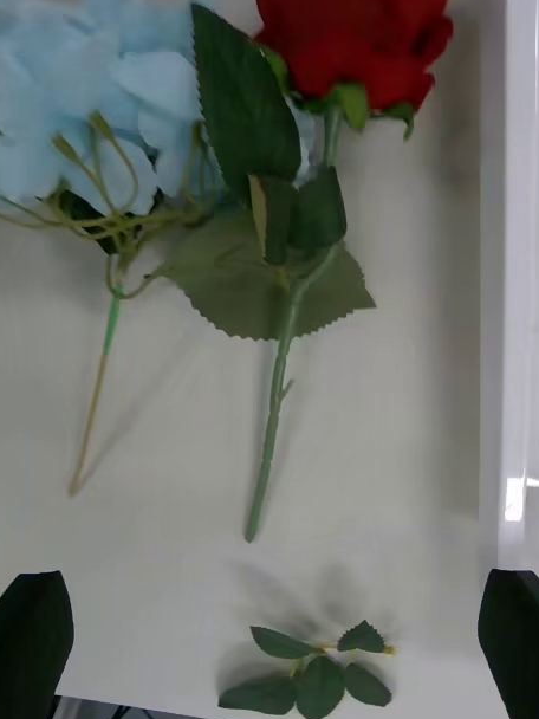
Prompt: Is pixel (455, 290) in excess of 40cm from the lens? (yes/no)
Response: No

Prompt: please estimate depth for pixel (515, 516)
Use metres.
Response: 0.22m

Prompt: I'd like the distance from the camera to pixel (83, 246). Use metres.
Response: 0.27m

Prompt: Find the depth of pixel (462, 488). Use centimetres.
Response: 27cm

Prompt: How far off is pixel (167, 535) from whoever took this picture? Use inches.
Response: 12in

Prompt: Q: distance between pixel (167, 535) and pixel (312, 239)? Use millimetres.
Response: 218mm

